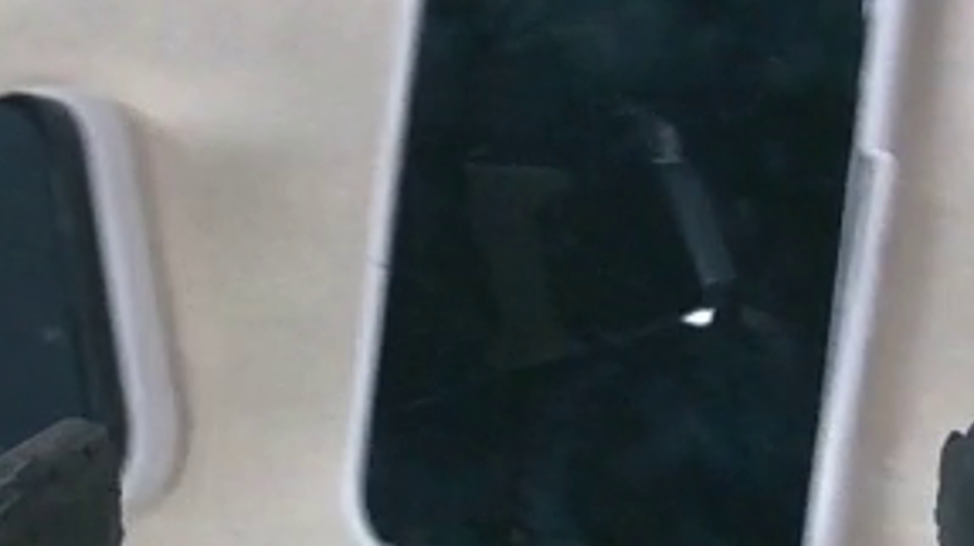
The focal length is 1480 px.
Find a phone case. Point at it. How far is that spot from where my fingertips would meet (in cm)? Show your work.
Where the fingertips would meet: pixel (527, 453), depth ≈ 15.0 cm
Phone case: pixel (870, 195), depth ≈ 19.7 cm
Ahead = object depth - fingertip depth = 19.7 - 15.0 = 4.7 cm
Right of the fingertips ≈ 4.5 cm
Down from the fingertips ≈ -3.0 cm
Total distance = √(ahead² + right² + down²) = √(4.7² + 4.5² + (-3.0)²) = 7.2 cm
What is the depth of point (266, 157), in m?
0.249
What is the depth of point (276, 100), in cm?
24.9
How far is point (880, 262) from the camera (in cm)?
20.6
